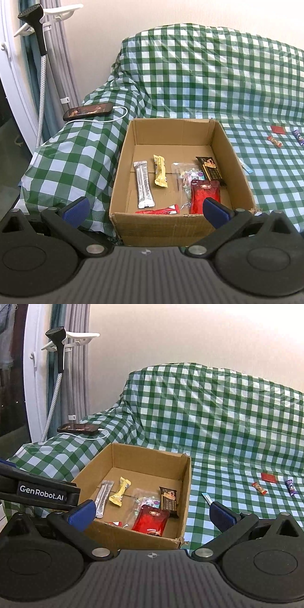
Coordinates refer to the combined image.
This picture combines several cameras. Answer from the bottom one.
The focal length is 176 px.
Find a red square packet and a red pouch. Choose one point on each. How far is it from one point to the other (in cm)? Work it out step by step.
Red square packet: at (268, 477), depth ≈ 67.2 cm
Red pouch: at (151, 520), depth ≈ 41.5 cm
Gap across the image ≈ 53.8 cm
Depth gap = 67.2 − 41.5 = 25.7 cm
Distance = √(gap across the image² + depth gap²) = √(53.8² + 25.7²) = 59.6 cm
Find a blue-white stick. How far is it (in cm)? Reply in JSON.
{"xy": [207, 498], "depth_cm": 56.8}
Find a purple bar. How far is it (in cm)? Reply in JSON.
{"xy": [291, 488], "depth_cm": 57.6}
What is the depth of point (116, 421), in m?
0.743
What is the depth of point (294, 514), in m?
0.473
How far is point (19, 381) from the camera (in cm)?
83.6
